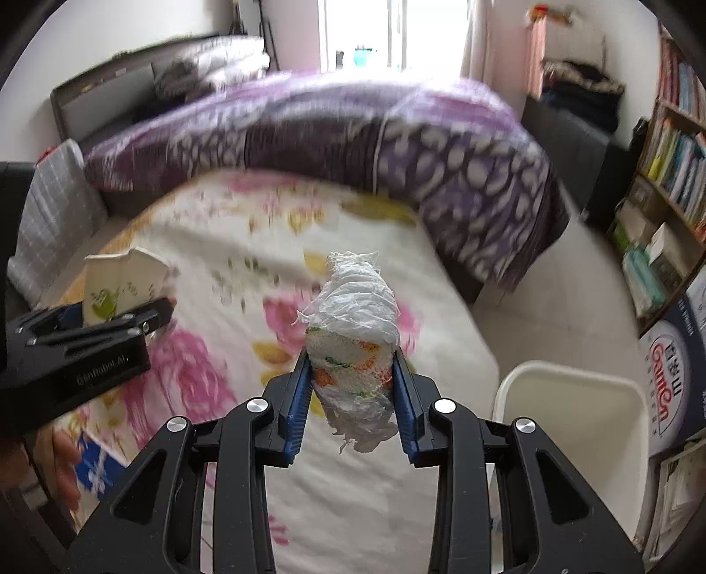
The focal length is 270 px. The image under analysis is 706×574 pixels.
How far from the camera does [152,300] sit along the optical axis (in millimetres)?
132

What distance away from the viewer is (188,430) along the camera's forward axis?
60 mm

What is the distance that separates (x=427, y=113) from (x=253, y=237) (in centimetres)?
37.5

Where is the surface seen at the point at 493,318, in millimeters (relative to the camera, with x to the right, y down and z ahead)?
(313, 66, 548)

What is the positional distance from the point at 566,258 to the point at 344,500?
2.955 feet

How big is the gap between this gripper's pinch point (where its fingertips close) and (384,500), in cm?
11.0

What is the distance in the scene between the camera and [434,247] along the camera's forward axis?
439 millimetres

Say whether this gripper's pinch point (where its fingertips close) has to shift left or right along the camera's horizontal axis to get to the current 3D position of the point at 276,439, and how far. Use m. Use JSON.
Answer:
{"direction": "left", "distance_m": 0.023}

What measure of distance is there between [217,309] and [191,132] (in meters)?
0.53

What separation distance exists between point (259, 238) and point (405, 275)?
174 millimetres

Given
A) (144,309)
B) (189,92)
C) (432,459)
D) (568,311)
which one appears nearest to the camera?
(432,459)

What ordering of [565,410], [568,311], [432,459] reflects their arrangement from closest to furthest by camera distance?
[432,459], [565,410], [568,311]

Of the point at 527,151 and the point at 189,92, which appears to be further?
the point at 189,92

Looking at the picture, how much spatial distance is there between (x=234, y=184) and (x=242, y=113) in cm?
22.4

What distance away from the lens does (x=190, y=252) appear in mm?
306

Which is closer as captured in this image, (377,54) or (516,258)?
(516,258)

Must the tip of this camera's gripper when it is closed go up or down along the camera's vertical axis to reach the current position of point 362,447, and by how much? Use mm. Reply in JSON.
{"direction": "down", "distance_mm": 30}

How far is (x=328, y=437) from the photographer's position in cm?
17.6

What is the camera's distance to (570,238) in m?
0.74

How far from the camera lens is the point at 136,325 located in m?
0.11

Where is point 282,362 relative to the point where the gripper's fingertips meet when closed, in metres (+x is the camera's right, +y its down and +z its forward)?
(-0.060, 0.025, 0.087)

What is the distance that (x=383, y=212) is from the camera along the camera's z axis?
0.35 m

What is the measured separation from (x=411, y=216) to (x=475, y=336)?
199mm

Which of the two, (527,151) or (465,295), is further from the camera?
(465,295)

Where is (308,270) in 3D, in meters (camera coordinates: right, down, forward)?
(-0.045, -0.018, 0.275)

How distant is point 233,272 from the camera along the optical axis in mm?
282

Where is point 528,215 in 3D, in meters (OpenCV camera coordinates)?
(0.264, -0.110, 0.338)
